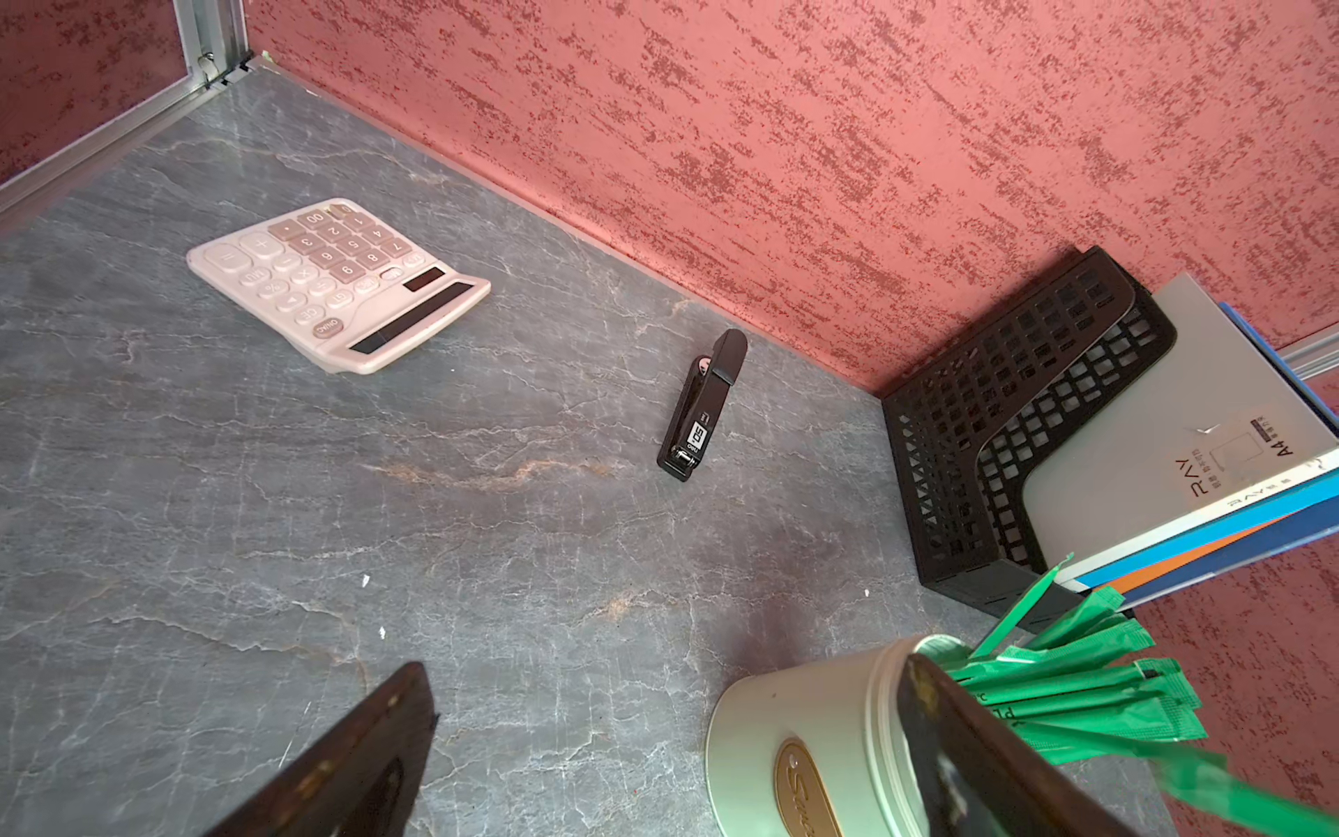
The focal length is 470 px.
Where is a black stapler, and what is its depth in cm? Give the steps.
Pixel: (702, 406)
Edge pixels: (669, 475), (732, 328)
Span in pixels = sqrt((732 - 669)^2 + (475 - 328)^2) = 160 px
Real span: about 14.9 cm
Distance from the camera = focal length * real span / span in pixels = 470 * 14.9 / 160 = 43.8 cm
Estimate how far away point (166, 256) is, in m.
0.293
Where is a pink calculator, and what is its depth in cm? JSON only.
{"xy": [336, 284], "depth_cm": 31.8}
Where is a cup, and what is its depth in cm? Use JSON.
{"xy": [796, 748], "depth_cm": 24.4}
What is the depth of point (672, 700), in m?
0.319
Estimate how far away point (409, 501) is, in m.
0.296
